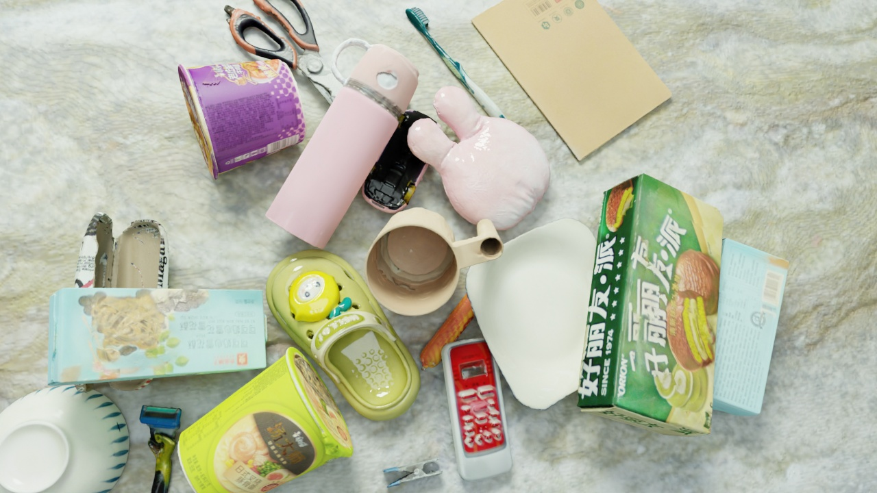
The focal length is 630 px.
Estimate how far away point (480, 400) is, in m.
0.608
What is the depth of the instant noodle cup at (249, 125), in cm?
61.9
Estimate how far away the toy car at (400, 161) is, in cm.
66.4
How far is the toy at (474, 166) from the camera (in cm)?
65.6
